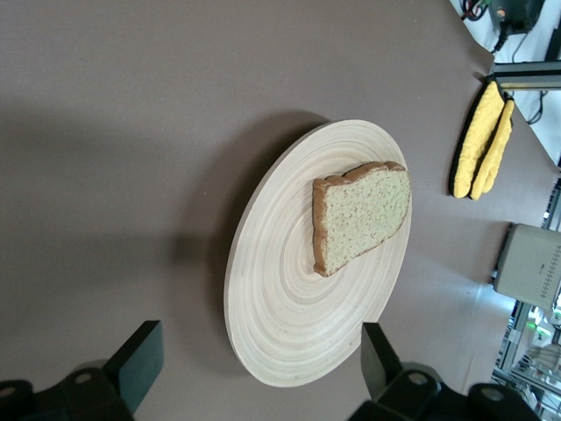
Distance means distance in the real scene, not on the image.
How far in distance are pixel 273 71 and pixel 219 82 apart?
5.9 centimetres

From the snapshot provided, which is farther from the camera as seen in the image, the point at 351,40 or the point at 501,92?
the point at 501,92

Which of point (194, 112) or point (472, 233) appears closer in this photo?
point (194, 112)

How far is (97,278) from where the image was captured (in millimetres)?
243

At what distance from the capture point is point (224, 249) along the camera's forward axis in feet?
1.053

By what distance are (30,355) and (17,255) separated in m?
0.071

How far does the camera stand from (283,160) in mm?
282

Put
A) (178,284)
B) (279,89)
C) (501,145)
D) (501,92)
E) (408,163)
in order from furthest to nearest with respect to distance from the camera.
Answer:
(501,145) > (501,92) > (408,163) > (279,89) > (178,284)

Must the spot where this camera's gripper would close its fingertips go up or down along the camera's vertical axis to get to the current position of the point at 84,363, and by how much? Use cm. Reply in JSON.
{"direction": "down", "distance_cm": 4.8}

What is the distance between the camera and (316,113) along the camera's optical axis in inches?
14.28

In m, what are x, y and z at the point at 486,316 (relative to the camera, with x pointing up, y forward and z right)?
(-0.370, 1.224, 0.736)

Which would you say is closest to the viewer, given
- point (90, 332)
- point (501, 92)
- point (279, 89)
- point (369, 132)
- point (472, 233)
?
point (90, 332)

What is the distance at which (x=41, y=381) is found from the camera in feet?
0.763

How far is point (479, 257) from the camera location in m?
0.962

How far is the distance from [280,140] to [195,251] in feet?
0.442

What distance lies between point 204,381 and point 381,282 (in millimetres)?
269

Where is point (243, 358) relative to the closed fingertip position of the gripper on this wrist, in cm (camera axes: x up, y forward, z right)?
(-6.9, 14.4, -2.6)

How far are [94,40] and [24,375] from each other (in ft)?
0.728

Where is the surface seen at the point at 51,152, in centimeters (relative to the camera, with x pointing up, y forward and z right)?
(3.8, 20.6, -14.2)

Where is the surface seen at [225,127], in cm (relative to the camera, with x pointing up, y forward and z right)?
(7.3, 28.8, -4.9)

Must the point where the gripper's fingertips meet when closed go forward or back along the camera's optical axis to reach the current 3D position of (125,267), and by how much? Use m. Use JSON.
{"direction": "forward", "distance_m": 0.091}

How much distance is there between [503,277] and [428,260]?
2.138ft

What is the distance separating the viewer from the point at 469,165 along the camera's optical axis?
0.668 meters

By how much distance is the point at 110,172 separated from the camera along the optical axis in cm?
23.2

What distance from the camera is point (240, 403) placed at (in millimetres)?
389

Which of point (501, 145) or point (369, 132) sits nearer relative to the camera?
point (369, 132)

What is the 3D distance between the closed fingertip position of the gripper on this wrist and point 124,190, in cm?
15.1
